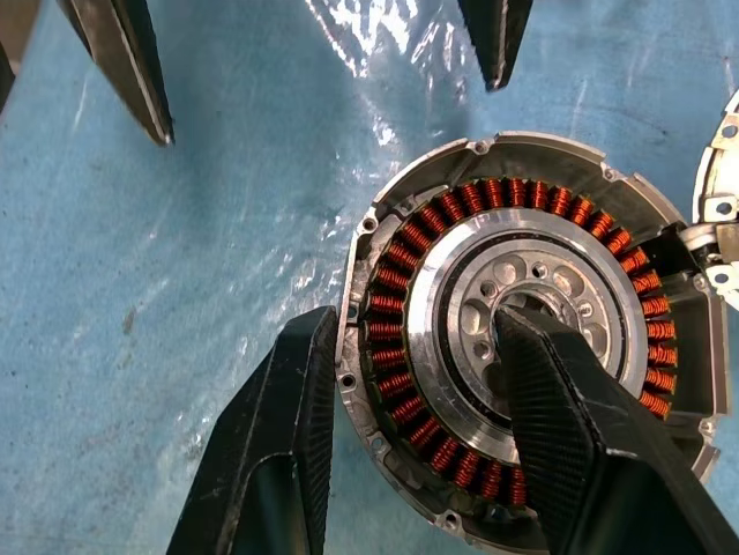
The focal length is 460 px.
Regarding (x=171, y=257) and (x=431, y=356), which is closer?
(x=431, y=356)

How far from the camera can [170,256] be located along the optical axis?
129 mm

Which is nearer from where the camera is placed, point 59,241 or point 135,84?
point 135,84

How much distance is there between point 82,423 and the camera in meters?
0.117

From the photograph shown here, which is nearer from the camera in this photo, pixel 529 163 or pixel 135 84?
pixel 135 84

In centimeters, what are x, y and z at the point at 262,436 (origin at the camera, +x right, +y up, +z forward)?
(-1.4, -2.2, 6.3)

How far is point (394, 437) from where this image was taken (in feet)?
0.333

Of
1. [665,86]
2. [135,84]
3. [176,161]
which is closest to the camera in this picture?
[135,84]

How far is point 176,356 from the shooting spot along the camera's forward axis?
0.122 meters

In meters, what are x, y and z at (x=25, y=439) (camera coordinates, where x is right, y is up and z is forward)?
(-0.085, -0.041, 0.114)

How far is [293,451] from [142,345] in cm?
8.0

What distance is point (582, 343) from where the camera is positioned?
0.080 m

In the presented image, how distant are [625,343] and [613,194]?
3.7cm

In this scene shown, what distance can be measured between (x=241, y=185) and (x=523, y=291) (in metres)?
0.085

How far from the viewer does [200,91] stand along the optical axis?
14.2 cm

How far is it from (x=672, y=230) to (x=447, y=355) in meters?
0.062

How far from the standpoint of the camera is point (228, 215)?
0.133 m

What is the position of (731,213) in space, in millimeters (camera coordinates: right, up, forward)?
(82, 15, 101)

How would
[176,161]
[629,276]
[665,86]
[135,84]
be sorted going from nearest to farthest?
[135,84] < [629,276] < [176,161] < [665,86]

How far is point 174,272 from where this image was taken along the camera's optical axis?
128 mm

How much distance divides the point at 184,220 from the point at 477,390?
93mm

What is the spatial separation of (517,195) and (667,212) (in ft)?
0.115

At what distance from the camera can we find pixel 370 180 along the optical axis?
0.139 metres
